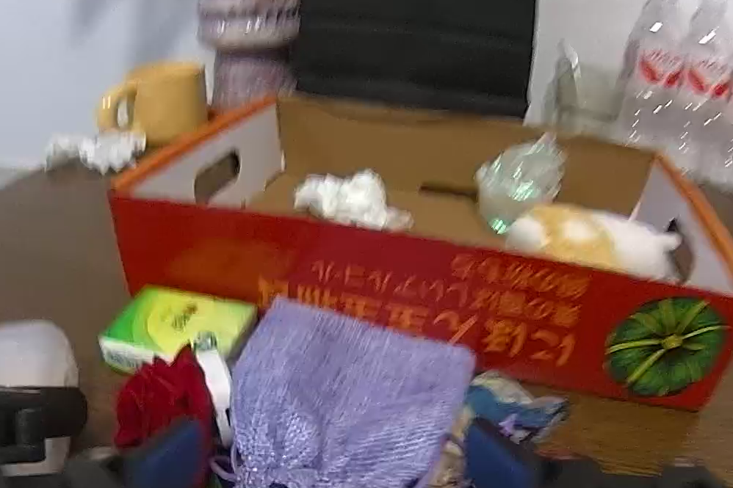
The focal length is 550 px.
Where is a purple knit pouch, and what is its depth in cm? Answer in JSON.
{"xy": [344, 409], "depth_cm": 19.6}
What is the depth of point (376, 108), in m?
0.429
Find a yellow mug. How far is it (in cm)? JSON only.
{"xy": [160, 97], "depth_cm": 55.1}
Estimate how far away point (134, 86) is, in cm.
53.9
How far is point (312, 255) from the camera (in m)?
0.251
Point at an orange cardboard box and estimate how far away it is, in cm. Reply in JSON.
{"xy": [206, 216], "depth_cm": 25.7}
